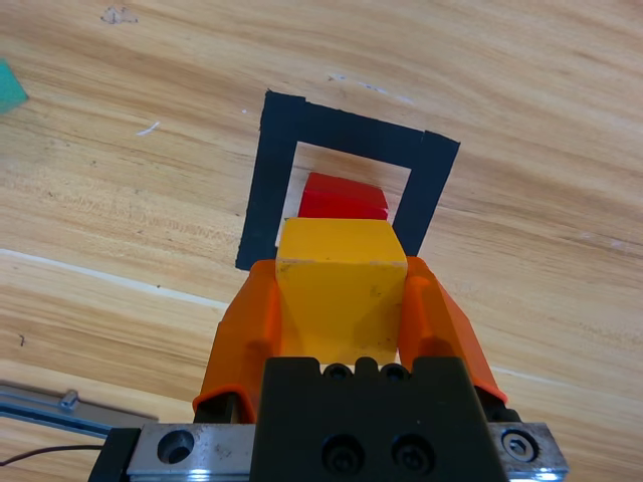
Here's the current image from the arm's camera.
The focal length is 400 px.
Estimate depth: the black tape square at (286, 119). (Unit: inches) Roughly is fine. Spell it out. Eight inches.
